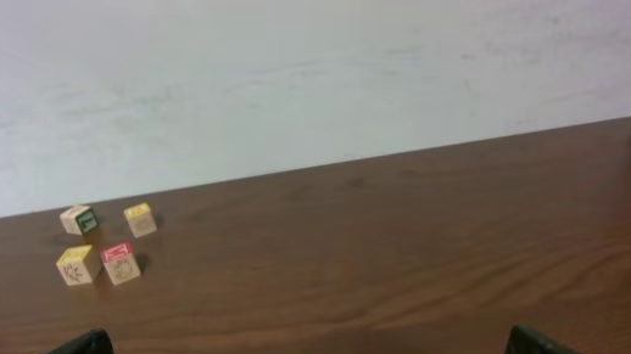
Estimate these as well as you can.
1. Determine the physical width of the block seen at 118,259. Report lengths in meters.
0.031 m.
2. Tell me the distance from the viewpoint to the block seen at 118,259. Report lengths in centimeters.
41.1 cm.
